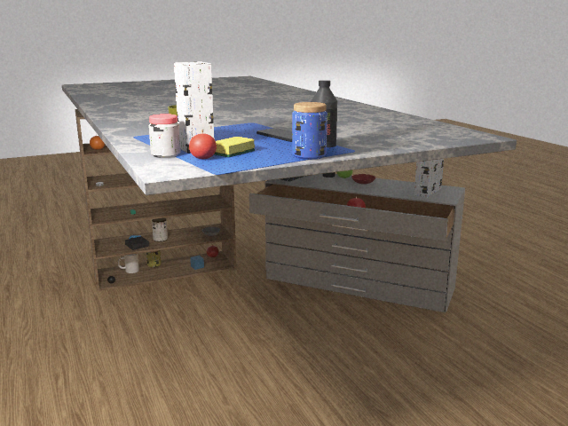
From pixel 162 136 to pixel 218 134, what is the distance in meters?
0.313

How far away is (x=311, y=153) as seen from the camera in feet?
4.407

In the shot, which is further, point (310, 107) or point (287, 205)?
point (287, 205)

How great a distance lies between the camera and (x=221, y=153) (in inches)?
54.59

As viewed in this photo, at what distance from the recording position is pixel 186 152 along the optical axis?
55.95 inches

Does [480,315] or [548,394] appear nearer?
[548,394]

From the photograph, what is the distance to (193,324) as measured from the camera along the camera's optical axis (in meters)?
2.489

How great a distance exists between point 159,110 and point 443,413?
143.4 cm

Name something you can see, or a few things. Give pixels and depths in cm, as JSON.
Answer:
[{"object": "box", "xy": [193, 100], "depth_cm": 138.2}, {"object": "phone", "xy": [277, 134], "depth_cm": 160.0}, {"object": "jar", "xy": [310, 130], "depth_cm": 132.6}]

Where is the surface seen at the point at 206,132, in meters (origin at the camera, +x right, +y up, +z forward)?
(-0.191, 0.198, 1.420)

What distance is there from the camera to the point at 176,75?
55.19 inches

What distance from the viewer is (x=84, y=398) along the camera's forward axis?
201.0 centimetres

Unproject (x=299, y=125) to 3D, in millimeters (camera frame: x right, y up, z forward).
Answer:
(36, 201, 1331)

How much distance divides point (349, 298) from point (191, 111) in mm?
1568

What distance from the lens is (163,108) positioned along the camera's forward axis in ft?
6.937

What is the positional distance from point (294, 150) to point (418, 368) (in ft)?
3.914

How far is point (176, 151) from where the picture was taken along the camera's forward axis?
4.517 feet
